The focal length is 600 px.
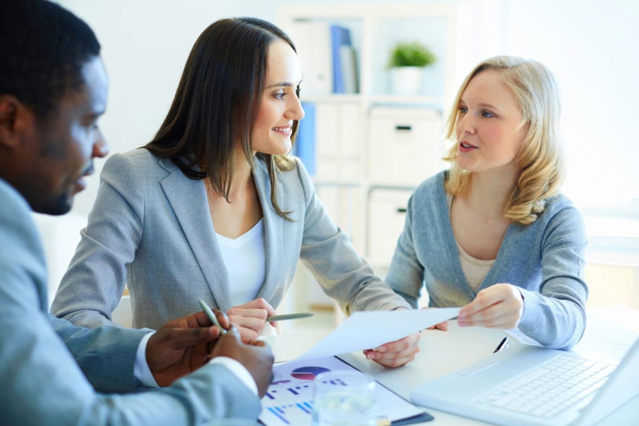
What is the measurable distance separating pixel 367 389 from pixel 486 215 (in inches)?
40.3

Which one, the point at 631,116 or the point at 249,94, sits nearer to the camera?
the point at 249,94

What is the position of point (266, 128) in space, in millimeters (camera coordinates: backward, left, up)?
(-1480, 131, 209)

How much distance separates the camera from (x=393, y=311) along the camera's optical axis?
0.94 meters

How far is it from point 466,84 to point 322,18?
5.64 ft

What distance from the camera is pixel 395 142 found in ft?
10.3

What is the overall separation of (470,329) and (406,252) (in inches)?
17.0

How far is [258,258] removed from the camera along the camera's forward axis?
1514 millimetres

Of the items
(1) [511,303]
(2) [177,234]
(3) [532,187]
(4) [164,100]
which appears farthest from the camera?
(4) [164,100]

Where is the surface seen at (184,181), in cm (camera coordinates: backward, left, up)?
(-143, 32, 8)

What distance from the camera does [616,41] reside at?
9.59ft

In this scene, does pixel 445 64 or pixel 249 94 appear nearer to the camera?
pixel 249 94

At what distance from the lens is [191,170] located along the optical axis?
4.76 feet

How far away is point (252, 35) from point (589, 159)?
2153 millimetres

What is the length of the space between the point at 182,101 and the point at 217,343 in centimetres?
78

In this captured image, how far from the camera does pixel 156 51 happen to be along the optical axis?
4023 mm

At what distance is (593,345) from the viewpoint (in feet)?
4.47

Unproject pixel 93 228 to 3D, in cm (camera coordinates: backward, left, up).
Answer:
(-129, 49, -3)

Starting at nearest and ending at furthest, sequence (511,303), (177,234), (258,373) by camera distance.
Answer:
(258,373), (511,303), (177,234)

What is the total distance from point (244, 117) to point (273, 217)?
27cm

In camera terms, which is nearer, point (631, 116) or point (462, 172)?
point (462, 172)

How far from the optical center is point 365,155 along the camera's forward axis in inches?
127

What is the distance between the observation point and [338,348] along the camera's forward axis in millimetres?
1100
